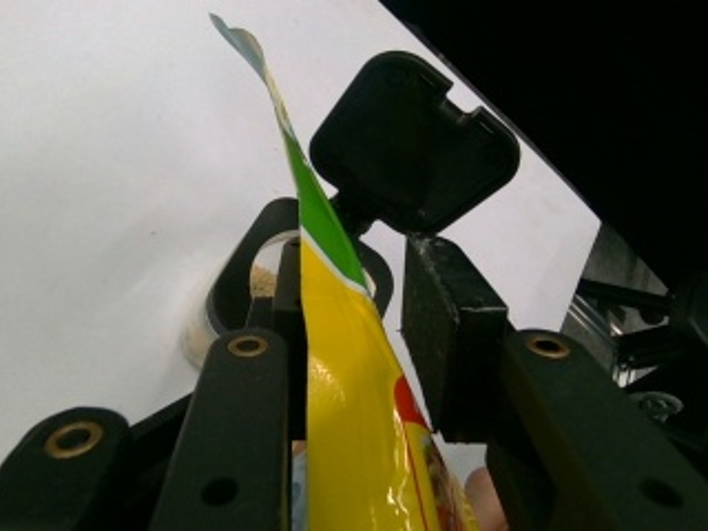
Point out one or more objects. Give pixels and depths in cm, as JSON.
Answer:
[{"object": "bag", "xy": [348, 388], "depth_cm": 7.9}]

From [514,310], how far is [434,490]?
0.328 metres

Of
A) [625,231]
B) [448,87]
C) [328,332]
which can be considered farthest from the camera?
[625,231]

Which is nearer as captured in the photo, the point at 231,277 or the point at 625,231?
the point at 231,277

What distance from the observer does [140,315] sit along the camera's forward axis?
25.0 cm

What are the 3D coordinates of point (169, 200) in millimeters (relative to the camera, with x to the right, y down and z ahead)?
(-111, -39, 280)

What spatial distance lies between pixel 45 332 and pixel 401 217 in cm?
18.3

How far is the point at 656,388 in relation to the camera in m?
0.405

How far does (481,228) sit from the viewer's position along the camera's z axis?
15.59 inches

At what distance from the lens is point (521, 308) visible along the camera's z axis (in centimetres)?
38.7

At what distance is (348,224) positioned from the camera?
23.5 cm

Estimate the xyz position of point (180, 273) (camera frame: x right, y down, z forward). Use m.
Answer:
(-0.100, 0.004, 0.268)

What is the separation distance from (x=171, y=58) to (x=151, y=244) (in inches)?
5.36

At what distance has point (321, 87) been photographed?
1.212 feet

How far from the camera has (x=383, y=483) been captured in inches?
2.77

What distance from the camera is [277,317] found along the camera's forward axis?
3.45 inches

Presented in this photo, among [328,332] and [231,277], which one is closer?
[328,332]
